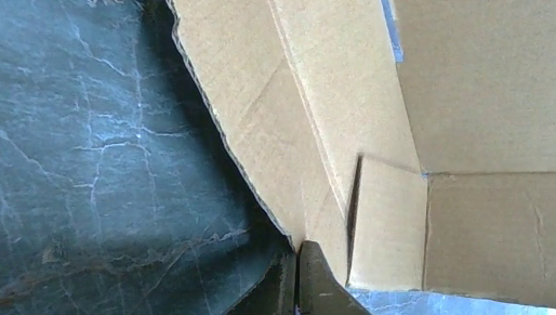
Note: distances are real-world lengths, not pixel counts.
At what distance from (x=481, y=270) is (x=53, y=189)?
176 millimetres

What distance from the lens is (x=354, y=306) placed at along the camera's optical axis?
9.2 centimetres

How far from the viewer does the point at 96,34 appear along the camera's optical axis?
11.3 cm

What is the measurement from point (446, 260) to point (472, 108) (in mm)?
71

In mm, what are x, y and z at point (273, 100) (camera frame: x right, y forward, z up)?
(-1, 144, 17)

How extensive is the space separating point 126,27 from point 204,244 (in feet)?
0.20

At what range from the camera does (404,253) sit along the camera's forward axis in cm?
20.5

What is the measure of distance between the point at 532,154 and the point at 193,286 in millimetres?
149

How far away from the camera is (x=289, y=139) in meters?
0.15

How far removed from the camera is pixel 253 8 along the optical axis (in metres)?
0.14

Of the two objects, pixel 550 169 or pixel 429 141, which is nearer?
pixel 550 169

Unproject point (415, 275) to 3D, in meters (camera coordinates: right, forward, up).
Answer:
(0.065, 0.213, -0.056)

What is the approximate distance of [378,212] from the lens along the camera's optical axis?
18.9 centimetres

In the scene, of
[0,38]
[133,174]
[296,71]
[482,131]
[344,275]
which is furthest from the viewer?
[482,131]

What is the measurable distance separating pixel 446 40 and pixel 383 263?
0.09 metres

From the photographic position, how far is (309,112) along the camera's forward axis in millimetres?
162

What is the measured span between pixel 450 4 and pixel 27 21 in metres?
0.14

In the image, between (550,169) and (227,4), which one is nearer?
(227,4)

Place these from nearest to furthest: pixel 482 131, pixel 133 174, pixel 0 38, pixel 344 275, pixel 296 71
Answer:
1. pixel 0 38
2. pixel 133 174
3. pixel 296 71
4. pixel 344 275
5. pixel 482 131

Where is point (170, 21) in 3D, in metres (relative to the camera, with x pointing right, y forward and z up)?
(-0.029, 0.130, 0.036)

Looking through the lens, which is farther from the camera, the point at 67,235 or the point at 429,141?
the point at 429,141

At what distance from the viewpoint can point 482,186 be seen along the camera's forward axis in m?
0.21

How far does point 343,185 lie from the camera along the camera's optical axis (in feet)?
0.58
